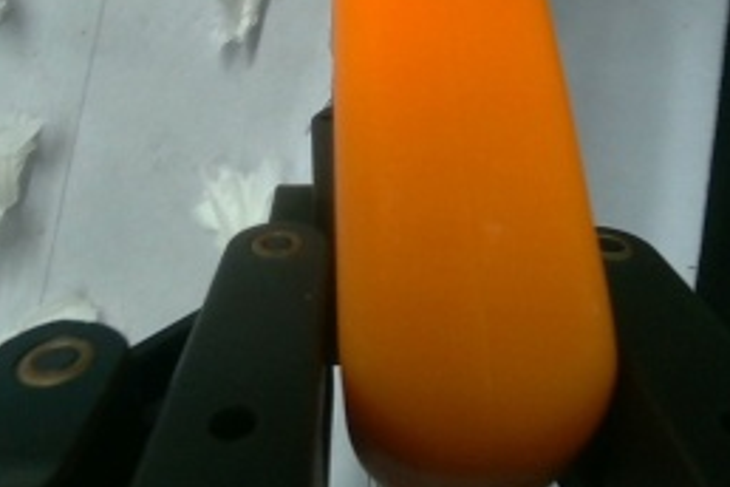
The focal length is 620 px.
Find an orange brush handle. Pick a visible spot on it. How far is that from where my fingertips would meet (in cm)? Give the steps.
Where the fingertips would meet: at (392, 186), depth ≈ 10.8 cm
Orange brush handle: at (476, 310), depth ≈ 6.5 cm
Forward = object depth − fingertip depth = 6.5 − 10.8 = -4.3 cm
Right of the fingertips ≈ 0.7 cm
Down from the fingertips ≈ 1.5 cm
Total distance = √(forward² + right² + down²) = √((-4.3)² + 0.7² + 1.5²) = 4.6 cm
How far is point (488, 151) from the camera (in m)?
0.07
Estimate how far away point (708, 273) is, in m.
0.21
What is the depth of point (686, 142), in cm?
20.3
